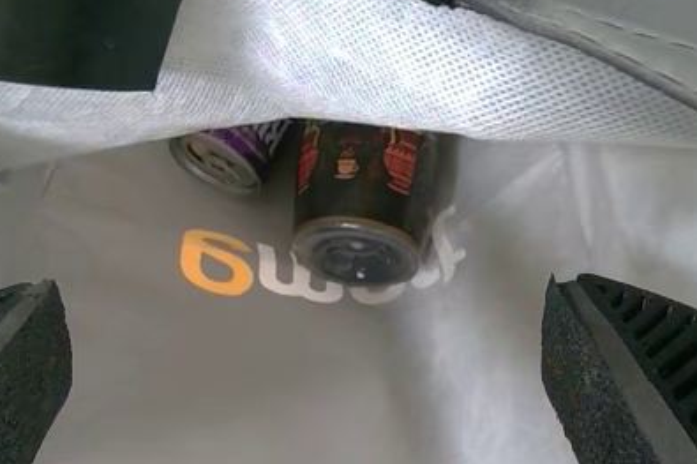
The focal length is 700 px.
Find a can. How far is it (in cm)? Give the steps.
Location: (364, 179)
Edge pixels: (296, 199), (431, 212)
Size in pixels = sqrt((431 - 296)**2 + (212 - 199)**2) = 136 px
Physical size ~ 6.3 cm
Depth = focal length * physical size / size in pixels = 700 * 6.3 / 136 = 32.4 cm
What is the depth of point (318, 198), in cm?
31.3
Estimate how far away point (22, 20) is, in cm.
11.2
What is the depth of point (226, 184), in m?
0.36
